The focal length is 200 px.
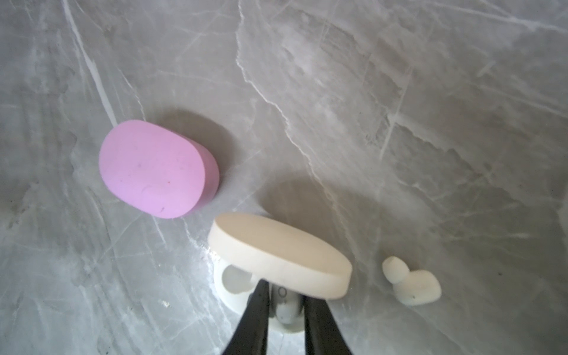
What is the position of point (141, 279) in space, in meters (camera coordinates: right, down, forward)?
(-0.091, 0.061, 0.127)

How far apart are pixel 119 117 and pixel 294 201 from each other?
123 millimetres

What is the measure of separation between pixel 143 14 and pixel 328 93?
0.128 meters

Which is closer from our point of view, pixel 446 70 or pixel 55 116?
pixel 446 70

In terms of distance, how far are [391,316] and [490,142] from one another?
0.105 metres

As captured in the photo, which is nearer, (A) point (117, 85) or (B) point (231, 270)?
(B) point (231, 270)

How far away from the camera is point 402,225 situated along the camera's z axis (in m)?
0.112

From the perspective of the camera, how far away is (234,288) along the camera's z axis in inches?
4.03

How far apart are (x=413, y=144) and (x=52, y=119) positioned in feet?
0.753

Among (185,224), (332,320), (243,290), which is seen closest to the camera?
(332,320)

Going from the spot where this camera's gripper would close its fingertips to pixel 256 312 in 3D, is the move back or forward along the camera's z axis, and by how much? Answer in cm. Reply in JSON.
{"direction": "back", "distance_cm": 2.3}

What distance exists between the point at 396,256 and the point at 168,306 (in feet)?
0.460

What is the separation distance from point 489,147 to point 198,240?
0.172 metres

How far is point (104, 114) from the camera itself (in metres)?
0.130

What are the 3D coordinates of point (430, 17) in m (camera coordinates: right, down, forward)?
(0.082, -0.083, 0.111)

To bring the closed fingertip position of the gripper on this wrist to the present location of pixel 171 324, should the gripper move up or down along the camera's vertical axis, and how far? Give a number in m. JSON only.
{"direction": "down", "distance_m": 0.037}

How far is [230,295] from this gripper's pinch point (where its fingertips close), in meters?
0.028

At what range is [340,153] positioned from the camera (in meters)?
0.115

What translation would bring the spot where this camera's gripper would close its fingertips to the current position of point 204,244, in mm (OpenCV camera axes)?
(-47, -11, 29)

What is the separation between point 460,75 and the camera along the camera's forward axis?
10.9 cm

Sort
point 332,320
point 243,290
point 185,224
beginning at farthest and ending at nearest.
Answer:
1. point 185,224
2. point 243,290
3. point 332,320

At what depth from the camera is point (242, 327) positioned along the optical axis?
6.6 centimetres

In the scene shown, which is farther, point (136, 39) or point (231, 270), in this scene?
point (136, 39)

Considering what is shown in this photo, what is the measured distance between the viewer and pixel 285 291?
82mm

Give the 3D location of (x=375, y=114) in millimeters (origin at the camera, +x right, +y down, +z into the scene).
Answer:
(52, -33, 114)

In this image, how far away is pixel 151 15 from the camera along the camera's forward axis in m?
0.127

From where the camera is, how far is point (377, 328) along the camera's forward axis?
0.370 feet
